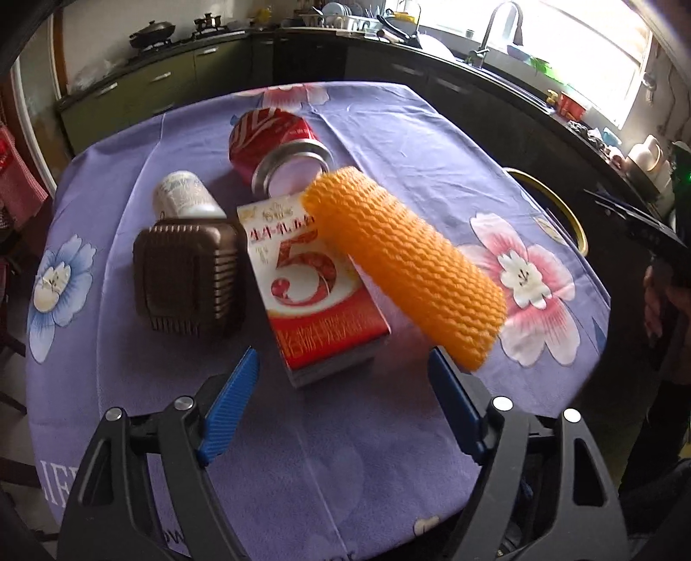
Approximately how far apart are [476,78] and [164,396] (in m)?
0.960

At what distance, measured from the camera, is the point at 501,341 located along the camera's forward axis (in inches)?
6.50

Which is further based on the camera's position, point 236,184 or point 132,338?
point 236,184

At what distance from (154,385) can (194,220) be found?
0.102 m

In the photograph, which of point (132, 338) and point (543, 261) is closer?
point (132, 338)

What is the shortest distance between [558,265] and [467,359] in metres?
0.203

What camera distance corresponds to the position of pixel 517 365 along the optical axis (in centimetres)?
15.6

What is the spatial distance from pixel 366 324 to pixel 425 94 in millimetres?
940

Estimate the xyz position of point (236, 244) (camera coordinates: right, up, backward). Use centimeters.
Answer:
(-5.6, 2.1, -13.2)

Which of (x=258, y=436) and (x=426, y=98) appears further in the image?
(x=426, y=98)

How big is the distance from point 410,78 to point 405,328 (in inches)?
37.53

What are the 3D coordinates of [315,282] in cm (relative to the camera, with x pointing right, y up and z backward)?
(-1.4, 0.0, -13.4)

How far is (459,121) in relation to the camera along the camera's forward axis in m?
0.699

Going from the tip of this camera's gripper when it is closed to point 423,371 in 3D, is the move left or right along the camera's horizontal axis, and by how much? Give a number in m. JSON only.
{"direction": "right", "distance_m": 0.049}

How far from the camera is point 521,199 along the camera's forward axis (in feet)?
0.907

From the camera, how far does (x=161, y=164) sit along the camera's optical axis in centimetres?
23.9

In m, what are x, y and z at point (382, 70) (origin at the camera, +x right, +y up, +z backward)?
(0.151, 0.803, -0.761)

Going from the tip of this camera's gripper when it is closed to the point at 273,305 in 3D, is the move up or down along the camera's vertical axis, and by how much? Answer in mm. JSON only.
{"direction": "up", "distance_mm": 24}

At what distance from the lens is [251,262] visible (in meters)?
0.138

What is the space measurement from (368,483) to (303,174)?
0.651ft

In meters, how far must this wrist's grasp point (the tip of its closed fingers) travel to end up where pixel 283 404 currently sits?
0.045

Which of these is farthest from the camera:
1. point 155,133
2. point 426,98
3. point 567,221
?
point 426,98

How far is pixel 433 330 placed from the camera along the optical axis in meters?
0.136

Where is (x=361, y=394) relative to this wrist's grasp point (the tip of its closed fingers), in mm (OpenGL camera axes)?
(10, -28, -8)

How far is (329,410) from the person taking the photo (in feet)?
0.434

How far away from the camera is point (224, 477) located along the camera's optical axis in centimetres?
10.3

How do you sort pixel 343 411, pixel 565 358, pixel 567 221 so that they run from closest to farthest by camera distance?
1. pixel 343 411
2. pixel 565 358
3. pixel 567 221
